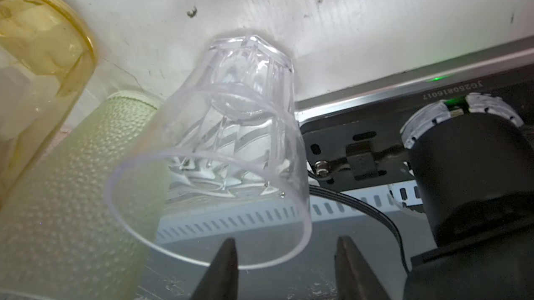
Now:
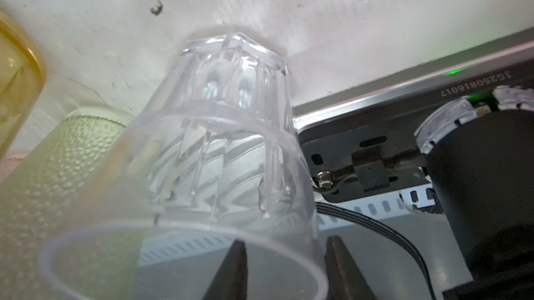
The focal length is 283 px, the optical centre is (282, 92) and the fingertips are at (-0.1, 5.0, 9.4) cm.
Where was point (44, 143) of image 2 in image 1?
[90, 118]
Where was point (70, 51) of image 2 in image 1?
[119, 42]
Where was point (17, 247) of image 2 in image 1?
[76, 188]
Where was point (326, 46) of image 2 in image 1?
[326, 50]
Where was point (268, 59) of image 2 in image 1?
[277, 58]
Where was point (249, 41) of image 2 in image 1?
[263, 43]
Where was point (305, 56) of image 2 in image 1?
[308, 58]
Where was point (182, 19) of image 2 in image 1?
[211, 22]
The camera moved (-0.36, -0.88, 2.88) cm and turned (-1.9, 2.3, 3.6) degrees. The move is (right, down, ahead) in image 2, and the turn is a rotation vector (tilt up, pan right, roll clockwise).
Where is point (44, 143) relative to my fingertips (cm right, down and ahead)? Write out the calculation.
Match in image 1: (90, 118)
Lens distortion: small
Corrected for the turn = (90, 118) rotated by (1.9, -2.3, -3.6) degrees = (75, 122)
Parallax in x = 75 - 44 = 31 px
Pixels from centre = 75 - 282 = -207 px
Depth = (focal length × move right - pixels from centre × move ahead) / parallax = (283 × (-0.36) - (-207) × 2.88) / 31 = (-101.88 - (-596.16)) / 31 = 494.28 / 31 = 15.9 cm
Right of the camera ≈ -13.4 cm
Down from the camera ≈ 2.7 cm
From the fingertips = (right, down, depth) - fingertips = (-13.4, 2.7, 15.9) - (-0.1, 5.0, 9.4) = (-13.3, -2.3, 6.5) cm
Between the fingers? no
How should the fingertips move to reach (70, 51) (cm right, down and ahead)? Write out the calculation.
Match in image 1: (119, 42)
Lens distortion: small
Corrected for the turn = (119, 42) rotated by (1.9, -2.3, -3.6) degrees = (99, 42)
Parallax in x = 99 - 70 = 29 px
Pixels from centre = 99 - 282 = -183 px
Depth = (focal length × move right - pixels from centre × move ahead) / parallax = (283 × (-0.36) - (-183) × 2.88) / 29 = (-101.88 - (-527.04)) / 29 = 425.16 / 29 = 14.7 cm
Right of the camera = (x - centre x) × depth / focal length = (70 - 282) × 14.7 / 283 = -11.0 cm
Down from the camera = (y - centre y) × depth / focal length = (51 - 92) × 14.7 / 283 = -2.1 cm
From the fingertips = (right, down, depth) - fingertips = (-11.0, -2.1, 14.7) - (-0.1, 5.0, 9.4) = (-10.9, -7.1, 5.3) cm
Between the fingers? no
